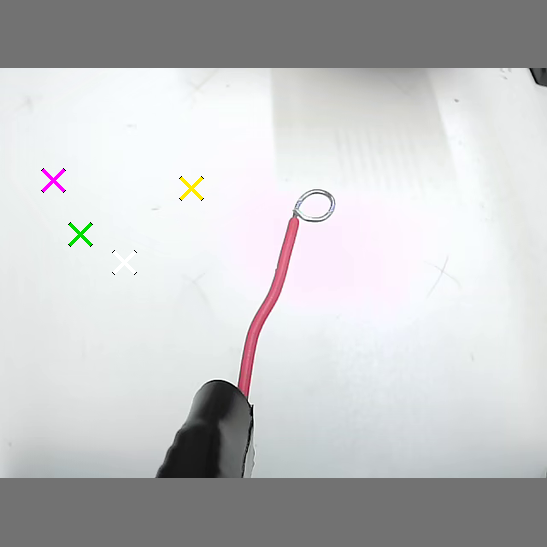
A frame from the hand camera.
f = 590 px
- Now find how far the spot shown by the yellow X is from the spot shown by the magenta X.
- A string stretched from the spot shown by the magenta X to the spot shown by the yellow X would measure 7.6 cm.
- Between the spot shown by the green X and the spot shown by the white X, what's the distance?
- The vector from the spot shown by the green X to the spot shown by the white X has a length of 2.9 cm.
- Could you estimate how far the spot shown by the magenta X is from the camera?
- From the viewpoint of this photo, the spot shown by the magenta X is 27.8 cm away.
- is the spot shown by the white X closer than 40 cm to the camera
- Yes.
